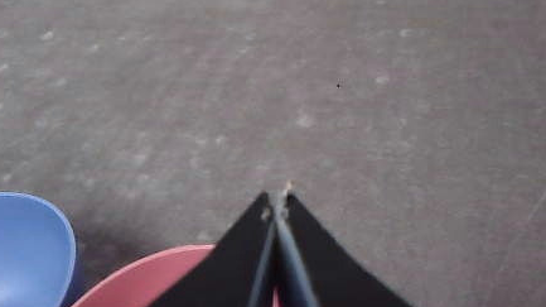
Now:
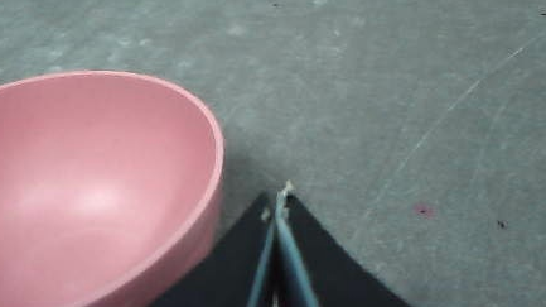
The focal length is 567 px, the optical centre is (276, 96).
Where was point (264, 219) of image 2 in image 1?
on the gripper
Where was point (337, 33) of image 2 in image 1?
[404, 122]
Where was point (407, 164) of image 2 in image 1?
[493, 294]
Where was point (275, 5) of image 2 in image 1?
[339, 86]
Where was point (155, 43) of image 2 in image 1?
[230, 141]
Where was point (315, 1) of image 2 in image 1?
[377, 79]
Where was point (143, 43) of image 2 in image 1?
[219, 141]
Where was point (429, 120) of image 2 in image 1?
[508, 237]
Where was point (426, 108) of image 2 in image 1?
[503, 220]
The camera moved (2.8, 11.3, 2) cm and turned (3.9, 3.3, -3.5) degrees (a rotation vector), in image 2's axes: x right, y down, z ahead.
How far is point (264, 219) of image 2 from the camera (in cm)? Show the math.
Same point in image 1: it moves with the camera, so can't triangulate
Depth ≈ 11.3 cm
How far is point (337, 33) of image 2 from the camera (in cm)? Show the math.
Same point in image 1: (404, 122)
Lens distortion: small
Corrected for the turn = (404, 122) rotated by (-3.9, -3.3, 3.5) degrees = (368, 167)
Shift in y = 167 − 33 = 134 px
Pixels from centre = 167 − 96 = 71 px
Depth = (focal length × move down − pixels from centre × move ahead) / shift = (567 × 11.3 − 71 × 2) / 134 = (6407.1 − 142) / 134 = 6265.1 / 134 = 46.8 cm
